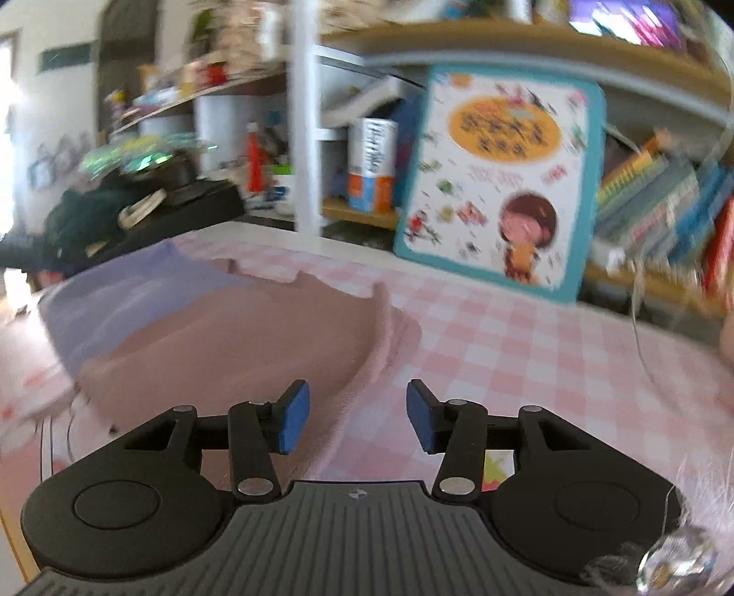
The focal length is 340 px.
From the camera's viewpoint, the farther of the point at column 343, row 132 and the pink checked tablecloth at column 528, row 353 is the point at column 343, row 132.
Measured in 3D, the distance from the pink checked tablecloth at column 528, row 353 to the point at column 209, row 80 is 831 mm.
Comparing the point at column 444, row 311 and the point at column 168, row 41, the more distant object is the point at column 168, row 41.
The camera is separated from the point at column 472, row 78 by 368 mm.
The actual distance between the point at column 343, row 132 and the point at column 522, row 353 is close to 451 mm.
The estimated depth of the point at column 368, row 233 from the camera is 572 mm.
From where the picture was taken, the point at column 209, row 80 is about 623 mm away.
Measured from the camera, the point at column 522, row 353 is 268 mm away.
